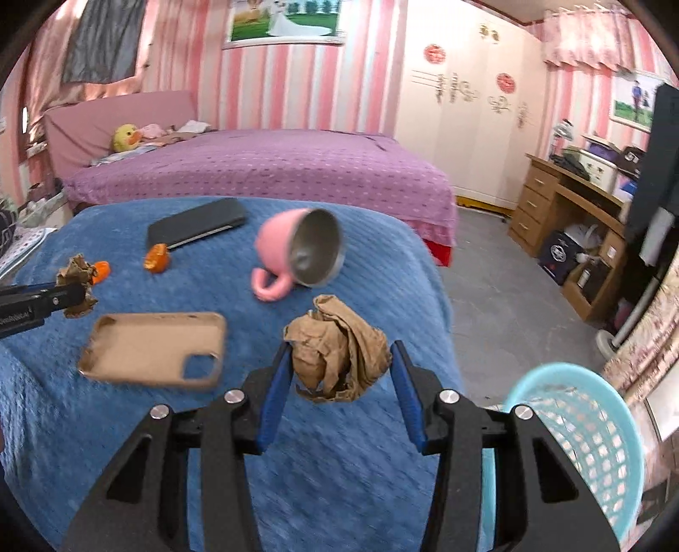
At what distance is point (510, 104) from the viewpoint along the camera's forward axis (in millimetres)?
1695

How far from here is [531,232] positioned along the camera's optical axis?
1.614 meters

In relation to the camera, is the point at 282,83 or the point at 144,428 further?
the point at 282,83

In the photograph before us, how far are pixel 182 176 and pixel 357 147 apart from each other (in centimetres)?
84.3

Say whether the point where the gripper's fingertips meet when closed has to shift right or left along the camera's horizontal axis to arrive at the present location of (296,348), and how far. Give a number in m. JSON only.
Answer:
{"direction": "left", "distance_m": 0.020}

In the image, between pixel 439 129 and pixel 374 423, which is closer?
pixel 374 423

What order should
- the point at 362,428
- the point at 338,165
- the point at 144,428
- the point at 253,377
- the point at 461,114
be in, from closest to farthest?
the point at 144,428 → the point at 253,377 → the point at 362,428 → the point at 338,165 → the point at 461,114

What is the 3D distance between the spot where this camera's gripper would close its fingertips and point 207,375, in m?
0.119

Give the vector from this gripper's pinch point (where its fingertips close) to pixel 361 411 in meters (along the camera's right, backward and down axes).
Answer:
(0.013, -0.035, 0.055)

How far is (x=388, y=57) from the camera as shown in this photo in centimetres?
200.1

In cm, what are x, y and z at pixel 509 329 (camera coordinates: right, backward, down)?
(75.1, -97.2, 22.6)

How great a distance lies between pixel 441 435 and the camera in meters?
0.061

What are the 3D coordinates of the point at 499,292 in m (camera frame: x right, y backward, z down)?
(0.844, -1.202, 0.071)

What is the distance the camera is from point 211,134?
1.830m

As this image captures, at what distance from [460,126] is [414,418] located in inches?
100.81

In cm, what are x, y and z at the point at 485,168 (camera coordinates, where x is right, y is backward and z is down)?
(141.8, -211.3, -107.6)

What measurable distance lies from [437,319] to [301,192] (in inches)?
31.63

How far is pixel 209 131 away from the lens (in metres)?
2.270

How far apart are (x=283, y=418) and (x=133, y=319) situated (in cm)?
18.2

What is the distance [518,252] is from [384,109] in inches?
77.81

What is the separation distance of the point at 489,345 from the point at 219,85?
3.356 meters

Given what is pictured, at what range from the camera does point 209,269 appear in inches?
10.95

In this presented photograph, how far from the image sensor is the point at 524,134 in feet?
6.049

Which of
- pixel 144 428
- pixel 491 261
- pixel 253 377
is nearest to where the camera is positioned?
pixel 144 428

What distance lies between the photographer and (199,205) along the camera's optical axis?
39.2 centimetres

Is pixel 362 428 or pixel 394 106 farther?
pixel 394 106

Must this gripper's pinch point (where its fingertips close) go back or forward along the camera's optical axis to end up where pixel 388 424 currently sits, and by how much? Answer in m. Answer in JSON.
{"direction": "forward", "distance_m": 0.027}
